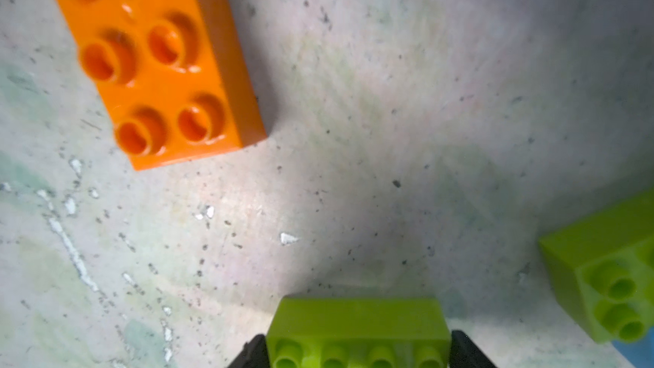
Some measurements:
Input: how much do we shift the wrist sideways to center the fingers on the orange brick at (148, 16)
Roughly is fine.
Output: Left: 5 centimeters
Input: Looking at the wrist camera feed, what's the up/down separation between the orange brick at (148, 16) and the gripper's pointing line? Roughly is fine.
Output: Up: 10 centimeters
Input: Is 2 centimeters more than the distance from the fingertips to the lime plastic brick at (353, 351)?
Output: Yes
